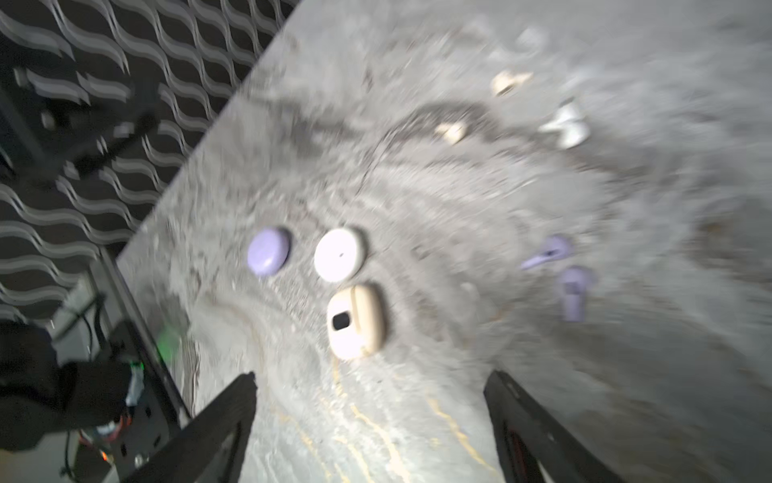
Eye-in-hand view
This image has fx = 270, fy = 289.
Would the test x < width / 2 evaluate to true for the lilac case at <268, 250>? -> Yes.
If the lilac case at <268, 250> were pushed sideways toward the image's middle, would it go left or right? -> Right.
